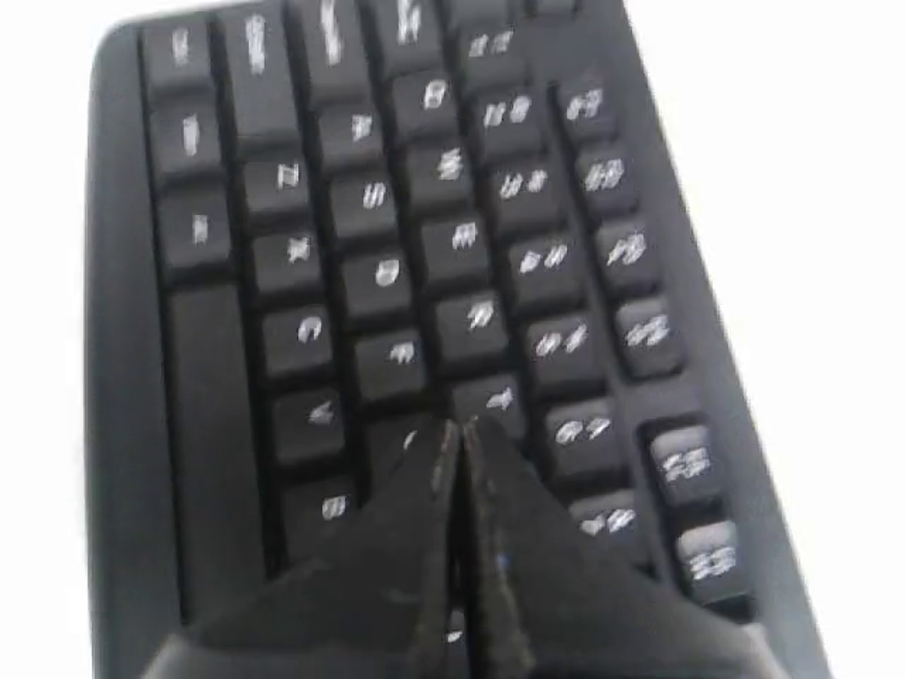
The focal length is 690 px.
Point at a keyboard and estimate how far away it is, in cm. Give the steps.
Pixel: (378, 215)
Opposite edges: (86, 338), (724, 338)
Apparent size = 724 - 86 = 638 px
True size: about 14.2 cm
Distance from the camera = focal length * true size / apparent size = 690 * 14.2 / 638 = 15.4 cm
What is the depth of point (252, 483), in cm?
14.2
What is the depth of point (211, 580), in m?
0.14
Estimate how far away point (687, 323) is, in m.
0.15
